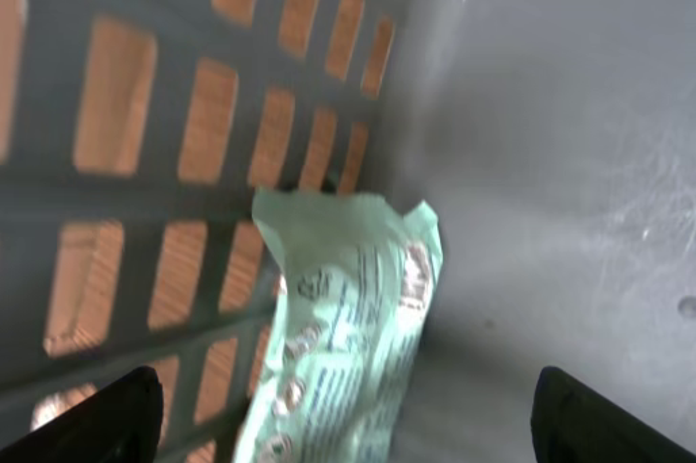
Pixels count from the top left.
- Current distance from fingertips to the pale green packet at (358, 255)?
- 5.0 centimetres.
